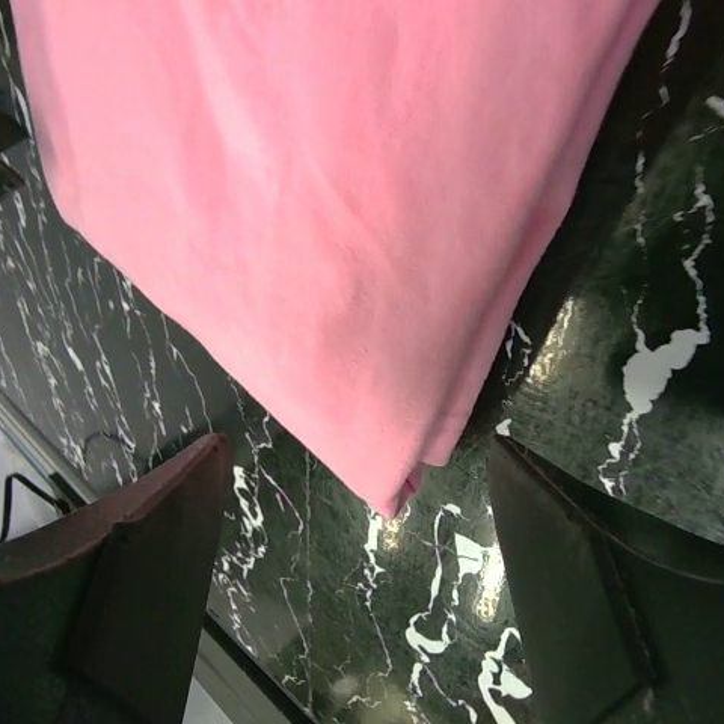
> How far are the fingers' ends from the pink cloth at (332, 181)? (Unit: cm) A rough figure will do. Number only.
7
